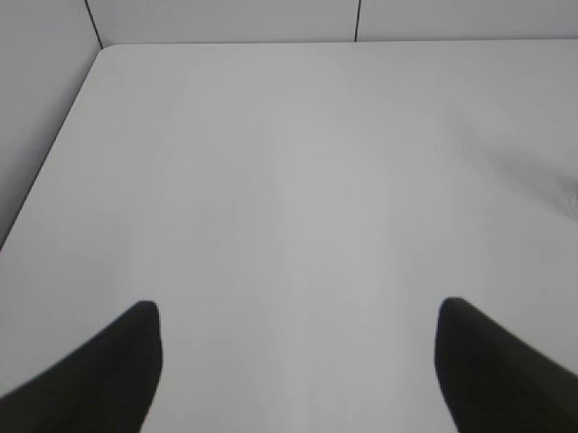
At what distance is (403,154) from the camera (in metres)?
0.484

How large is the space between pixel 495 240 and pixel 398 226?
0.085 m

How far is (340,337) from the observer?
343mm

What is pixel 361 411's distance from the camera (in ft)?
1.005

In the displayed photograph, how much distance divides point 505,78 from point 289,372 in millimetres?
469

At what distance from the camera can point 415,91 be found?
56.2 cm

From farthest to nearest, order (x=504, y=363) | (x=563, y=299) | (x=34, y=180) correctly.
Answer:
(x=34, y=180) → (x=563, y=299) → (x=504, y=363)

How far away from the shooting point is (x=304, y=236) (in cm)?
40.9

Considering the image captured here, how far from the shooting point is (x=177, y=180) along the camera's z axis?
46.1cm

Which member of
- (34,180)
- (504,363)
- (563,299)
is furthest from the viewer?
(34,180)

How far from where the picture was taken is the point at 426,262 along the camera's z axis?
0.389 metres

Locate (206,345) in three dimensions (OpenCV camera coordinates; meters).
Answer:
(-0.063, 0.110, 0.341)

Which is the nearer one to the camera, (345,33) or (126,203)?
(126,203)

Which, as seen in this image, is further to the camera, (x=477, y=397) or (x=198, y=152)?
(x=198, y=152)

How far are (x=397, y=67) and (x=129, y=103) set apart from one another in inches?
13.89

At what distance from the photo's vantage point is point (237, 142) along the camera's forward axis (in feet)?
1.643

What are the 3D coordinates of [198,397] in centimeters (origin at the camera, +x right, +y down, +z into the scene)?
(-6.4, 13.7, 31.4)

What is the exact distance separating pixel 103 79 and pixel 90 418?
59.1cm

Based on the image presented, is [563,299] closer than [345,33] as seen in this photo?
Yes

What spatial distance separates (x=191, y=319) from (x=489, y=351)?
30.0 cm

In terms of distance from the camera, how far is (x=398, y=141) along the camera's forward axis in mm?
499

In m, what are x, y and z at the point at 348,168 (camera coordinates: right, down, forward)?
(0.062, -0.036, 0.470)

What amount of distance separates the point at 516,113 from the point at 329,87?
0.224m
